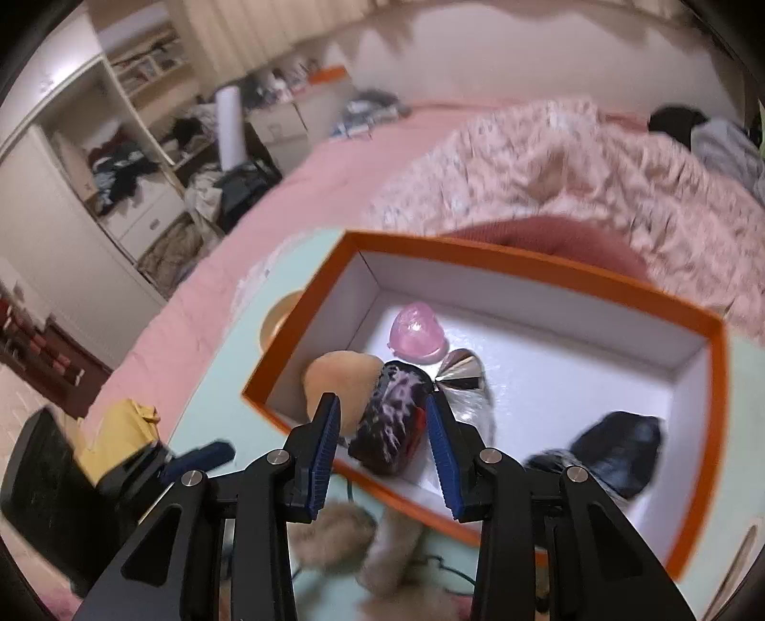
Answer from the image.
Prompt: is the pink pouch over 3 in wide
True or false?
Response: false

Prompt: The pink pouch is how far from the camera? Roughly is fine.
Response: roughly 8 in

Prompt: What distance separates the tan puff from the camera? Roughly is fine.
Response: roughly 7 in

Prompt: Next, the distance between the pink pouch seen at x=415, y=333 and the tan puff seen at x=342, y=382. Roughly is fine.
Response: roughly 2 in

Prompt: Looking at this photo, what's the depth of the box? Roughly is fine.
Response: roughly 5 in

